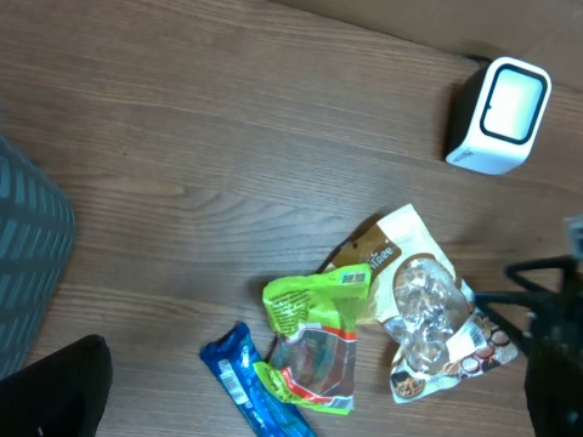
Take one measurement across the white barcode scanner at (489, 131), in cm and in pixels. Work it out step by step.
Actual span ≈ 14.0 cm
Edge pixels: (476, 172), (514, 59)
Apparent span = √((514 − 476)² + (172 − 59)²) = 119 px
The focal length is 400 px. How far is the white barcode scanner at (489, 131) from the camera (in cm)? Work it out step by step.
Depth = focal length × actual span ÷ apparent span = 400 × 14.0 ÷ 119 = 47.1 cm
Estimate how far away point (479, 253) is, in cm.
51.7
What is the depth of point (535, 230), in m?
0.540
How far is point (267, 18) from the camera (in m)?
0.489
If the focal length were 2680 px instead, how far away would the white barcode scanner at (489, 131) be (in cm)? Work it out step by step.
Depth = focal length × actual span ÷ apparent span = 2680 × 14.0 ÷ 119 = 315.3 cm
